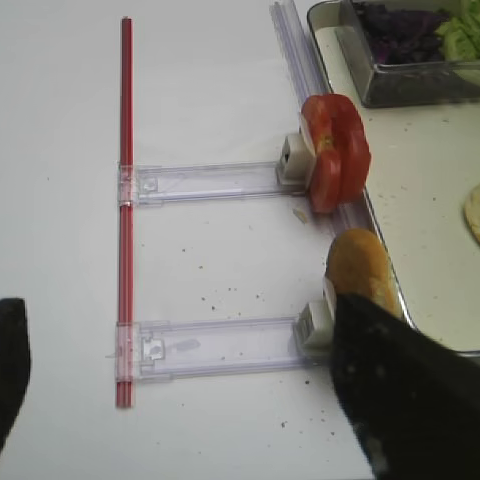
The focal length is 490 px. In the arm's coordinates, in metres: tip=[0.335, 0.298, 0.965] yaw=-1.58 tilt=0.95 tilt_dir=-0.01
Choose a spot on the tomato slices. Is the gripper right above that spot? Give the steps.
Tomato slices: pixel (336, 152)
Where the gripper would land: (175, 454)
Gap right in the image ≈ 0.112 m
Gap up in the image ≈ 0.180 m
Image right, in the arm's axes = (cos(yaw), sin(yaw)) = (cos(-1.58), sin(-1.58)) = (-0.009, -1.000)
Image up, in the arm's axes = (-sin(yaw), cos(yaw)) = (1.000, -0.009)
Move = gap right * image right + gap up * image up = 0.112 * (-0.009, -1.000) + 0.180 * (1.000, -0.009) = (0.179, -0.114) m
Goal = tip + move = (0.335, 0.298) + (0.179, -0.114) = (0.514, 0.184) m
Distance to move = sqrt(0.179^2 + (-0.114)^2) = 0.212 m
Lined up (within 0.02 m)? 0.212 >= 0.02, so no
